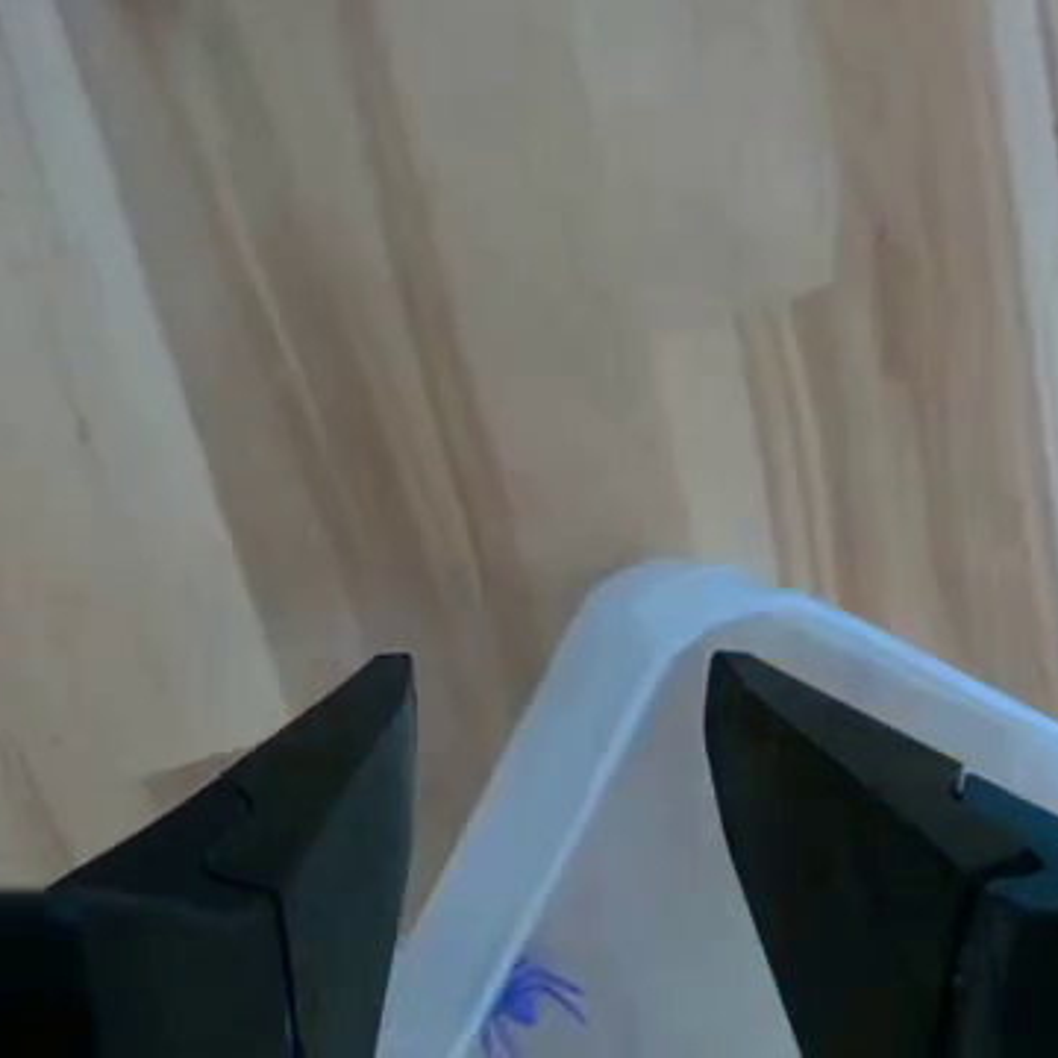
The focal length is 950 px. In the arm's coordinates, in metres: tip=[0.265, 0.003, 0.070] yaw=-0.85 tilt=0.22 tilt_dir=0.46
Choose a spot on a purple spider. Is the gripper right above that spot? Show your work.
Purple spider: pixel (536, 983)
Where the gripper would land: (518, 560)
Offset right in the picture ≈ 0.004 m
Offset up in the picture ≈ -0.094 m
Picture right, in the arm's axes = (cos(yaw), sin(yaw)) = (cos(-0.85), sin(-0.85)) = (0.660, -0.751)
Picture up, in the arm's axes = (-sin(yaw), cos(yaw)) = (0.751, 0.660)
Move = offset right × picture right + offset up × picture up = 0.004 × (0.660, -0.751) + (-0.094) × (0.751, 0.660) = (-0.068, -0.065) m
Goal = tip + move = (0.265, 0.003) + (-0.068, -0.065) = (0.197, -0.062) m
Length of the move = √((-0.068)² + (-0.065)²) = 0.094 m
Lined up (within 0.02 m)? 0.094 ≥ 0.02, so no
